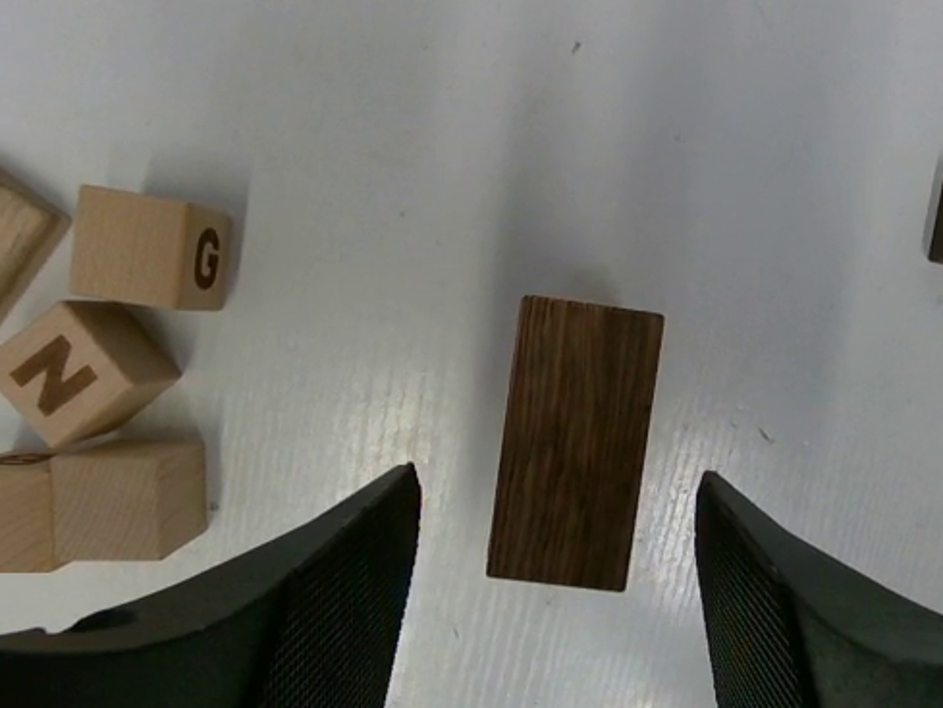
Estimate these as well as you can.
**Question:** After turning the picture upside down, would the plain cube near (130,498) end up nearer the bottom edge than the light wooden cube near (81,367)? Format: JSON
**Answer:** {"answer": "no"}

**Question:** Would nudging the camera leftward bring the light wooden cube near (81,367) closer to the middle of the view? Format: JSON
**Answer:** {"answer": "yes"}

